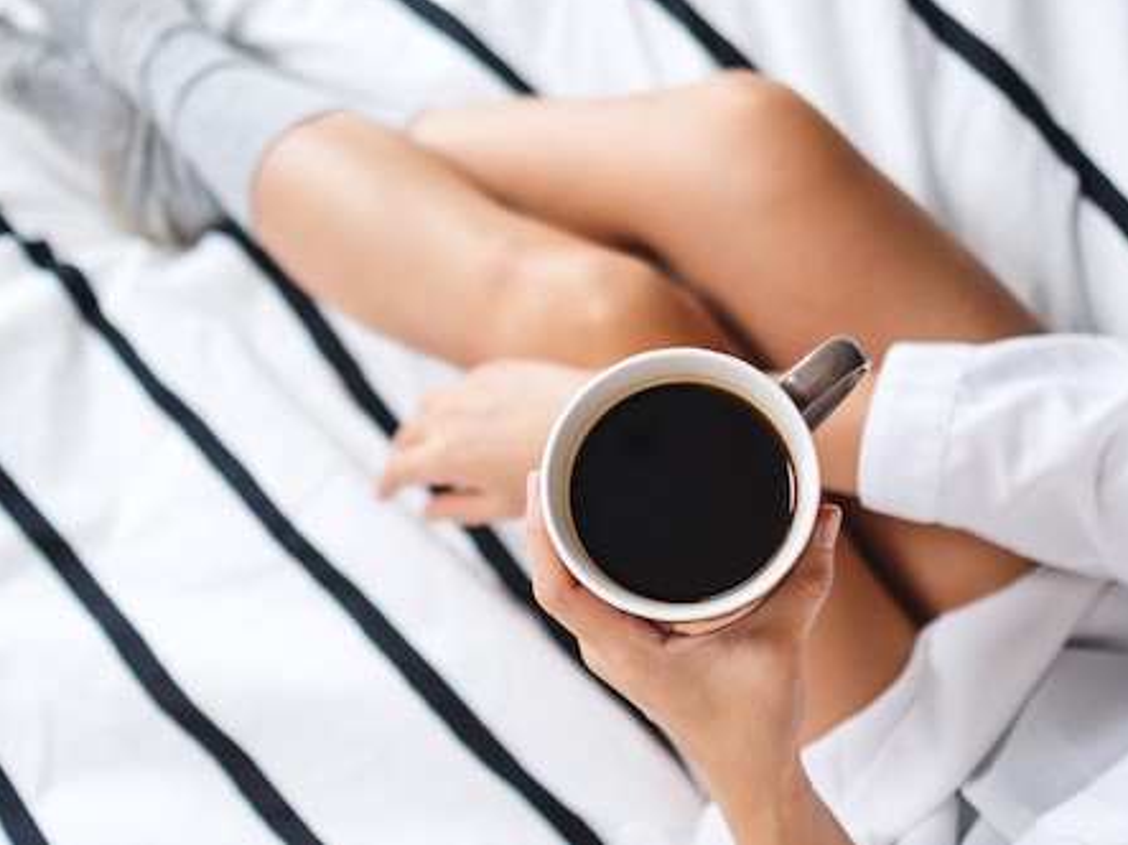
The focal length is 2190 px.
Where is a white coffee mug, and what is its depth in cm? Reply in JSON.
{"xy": [678, 474], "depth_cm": 77.4}
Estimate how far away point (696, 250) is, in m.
1.010
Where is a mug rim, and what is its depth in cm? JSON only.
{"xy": [632, 385], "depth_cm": 77.1}
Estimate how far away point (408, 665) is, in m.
0.989
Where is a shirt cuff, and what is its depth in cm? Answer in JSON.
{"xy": [910, 428], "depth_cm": 90.7}
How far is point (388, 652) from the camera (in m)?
0.991
